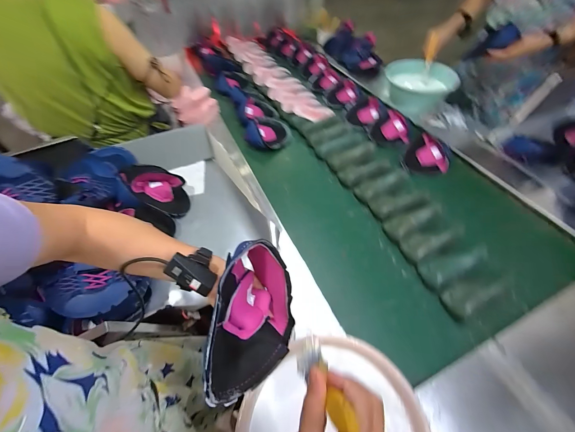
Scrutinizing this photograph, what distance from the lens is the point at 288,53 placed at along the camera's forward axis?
1.785 meters

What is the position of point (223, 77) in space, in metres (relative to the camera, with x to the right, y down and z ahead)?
(-0.376, -0.809, 1.476)

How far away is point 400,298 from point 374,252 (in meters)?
0.151

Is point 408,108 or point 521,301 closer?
point 521,301

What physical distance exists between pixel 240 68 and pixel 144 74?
0.813 meters

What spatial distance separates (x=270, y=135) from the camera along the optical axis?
1.108 metres

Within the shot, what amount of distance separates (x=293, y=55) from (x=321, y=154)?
103.2 centimetres

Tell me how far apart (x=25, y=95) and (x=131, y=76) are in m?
0.308

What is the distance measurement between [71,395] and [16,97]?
102.9 cm

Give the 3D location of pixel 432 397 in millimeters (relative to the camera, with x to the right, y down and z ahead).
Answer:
(311, 389, 542)

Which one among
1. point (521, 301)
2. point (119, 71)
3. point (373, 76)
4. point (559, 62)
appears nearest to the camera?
point (521, 301)

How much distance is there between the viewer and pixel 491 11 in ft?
3.364

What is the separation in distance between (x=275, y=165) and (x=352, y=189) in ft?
1.102

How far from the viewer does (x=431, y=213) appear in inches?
31.57

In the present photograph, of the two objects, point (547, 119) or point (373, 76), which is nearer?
point (547, 119)

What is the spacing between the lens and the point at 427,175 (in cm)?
97.0

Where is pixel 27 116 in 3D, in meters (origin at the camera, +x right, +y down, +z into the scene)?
(-0.850, -0.325, 0.825)

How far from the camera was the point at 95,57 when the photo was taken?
74.9 centimetres

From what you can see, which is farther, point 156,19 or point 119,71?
point 156,19

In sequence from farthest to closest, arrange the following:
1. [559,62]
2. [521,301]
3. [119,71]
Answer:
[559,62], [119,71], [521,301]

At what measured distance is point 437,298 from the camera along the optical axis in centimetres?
67.9

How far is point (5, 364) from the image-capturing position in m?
0.180

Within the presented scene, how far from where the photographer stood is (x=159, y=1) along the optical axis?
150.8 cm
